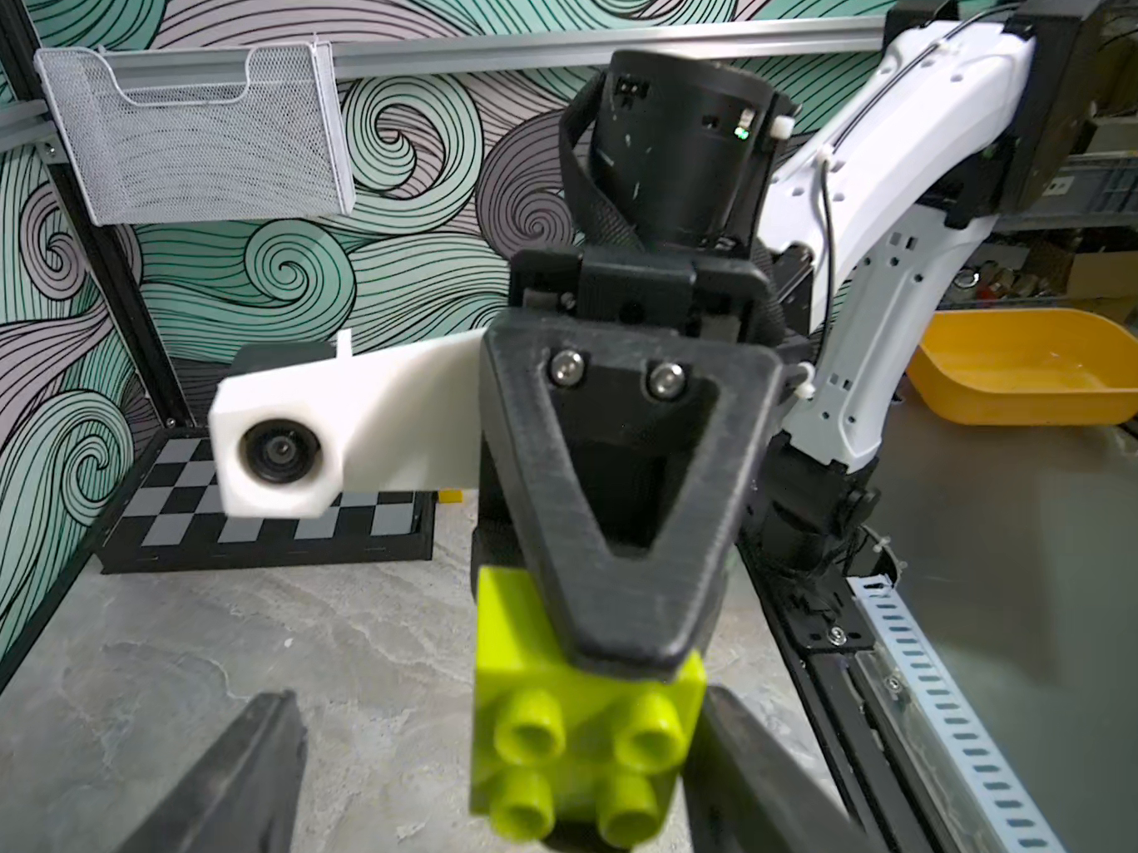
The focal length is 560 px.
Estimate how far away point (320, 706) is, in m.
0.482
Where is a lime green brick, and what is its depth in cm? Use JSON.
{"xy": [581, 751], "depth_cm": 8.2}
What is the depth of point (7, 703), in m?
0.494
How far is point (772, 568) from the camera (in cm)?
55.6
